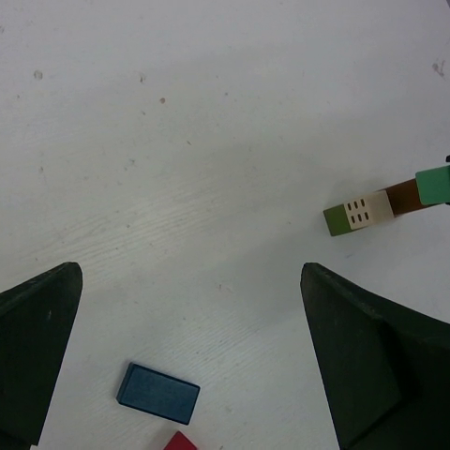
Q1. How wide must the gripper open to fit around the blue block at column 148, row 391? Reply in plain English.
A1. 3.0 centimeters

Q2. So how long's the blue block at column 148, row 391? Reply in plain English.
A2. Maybe 6.1 centimeters.

